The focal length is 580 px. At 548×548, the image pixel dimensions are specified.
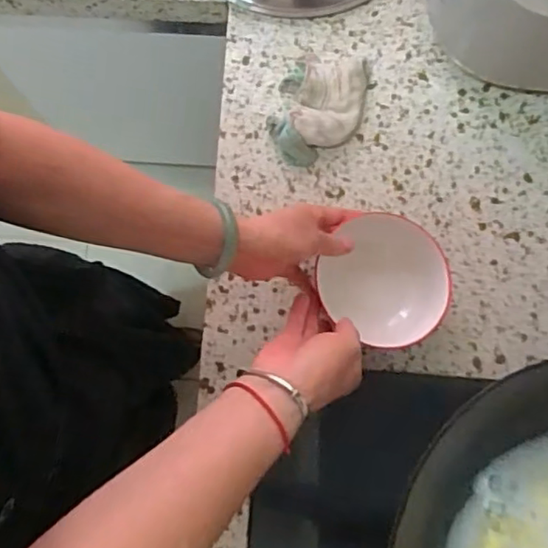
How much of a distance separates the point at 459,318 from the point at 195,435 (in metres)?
0.349

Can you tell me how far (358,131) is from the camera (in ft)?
2.156

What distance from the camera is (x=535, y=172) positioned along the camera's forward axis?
66.0 centimetres

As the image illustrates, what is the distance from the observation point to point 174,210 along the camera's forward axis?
46.3 centimetres

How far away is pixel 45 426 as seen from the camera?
0.398m

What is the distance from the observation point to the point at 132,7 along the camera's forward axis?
680mm

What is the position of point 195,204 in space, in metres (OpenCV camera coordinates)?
(-0.065, -0.060, 0.471)

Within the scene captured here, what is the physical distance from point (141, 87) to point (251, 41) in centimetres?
21.6

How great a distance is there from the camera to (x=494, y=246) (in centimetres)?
64.7

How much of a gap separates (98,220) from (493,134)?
46.0 centimetres

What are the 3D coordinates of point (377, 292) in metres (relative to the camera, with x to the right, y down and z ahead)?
(0.099, 0.011, 0.597)

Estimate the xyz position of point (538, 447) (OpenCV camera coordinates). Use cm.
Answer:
(21.1, 13.1, 52.3)

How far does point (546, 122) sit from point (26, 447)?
2.029 ft

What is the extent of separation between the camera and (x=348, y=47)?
0.669 metres

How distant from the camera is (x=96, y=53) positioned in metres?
0.774

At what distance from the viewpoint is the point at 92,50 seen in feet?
2.535
